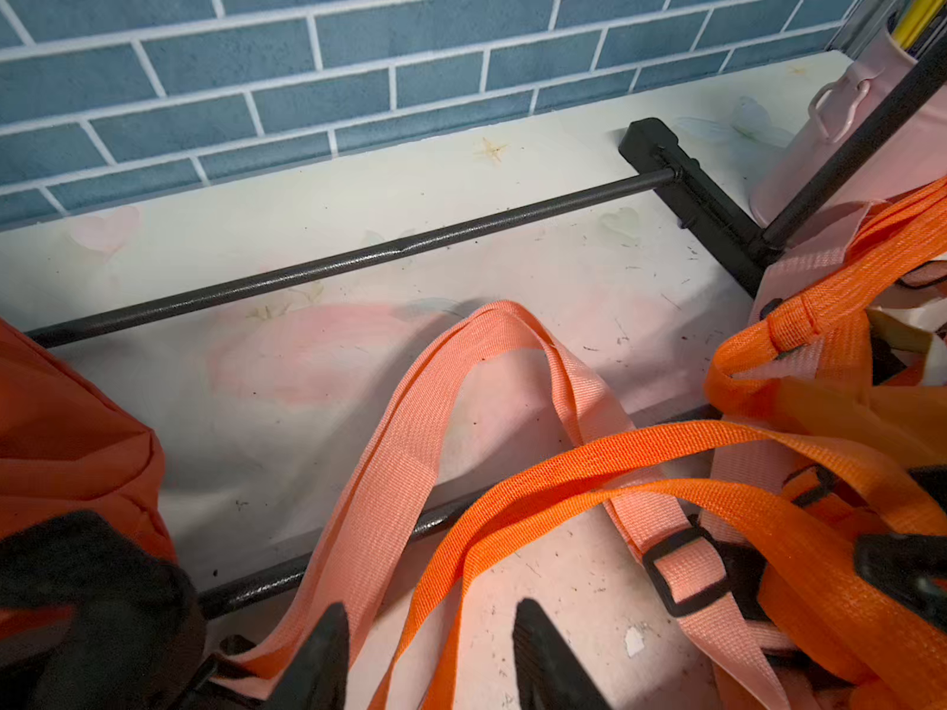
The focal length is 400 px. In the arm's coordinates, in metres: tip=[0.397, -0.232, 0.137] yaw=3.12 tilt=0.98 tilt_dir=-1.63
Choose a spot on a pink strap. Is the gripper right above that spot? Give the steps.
Pink strap: at (379, 506)
Spot straight below the gripper: (421, 612)
Gap right in the picture ≈ -0.021 m
Gap up in the picture ≈ 0.042 m
Picture right, in the arm's axes = (cos(yaw), sin(yaw)) = (cos(3.12), sin(3.12)) = (-1.000, 0.022)
Picture up, in the arm's axes = (-sin(yaw), cos(yaw)) = (-0.022, -1.000)
Move = gap right * picture right + gap up * picture up = -0.021 * (-1.000, 0.022) + 0.042 * (-0.022, -1.000) = (0.020, -0.042) m
New position = tip + move = (0.397, -0.232) + (0.020, -0.042) = (0.417, -0.274) m
Distance to move = sqrt(0.020^2 + (-0.042)^2) = 0.047 m
Lined up (within 0.02 m)? 0.047 >= 0.02, so no
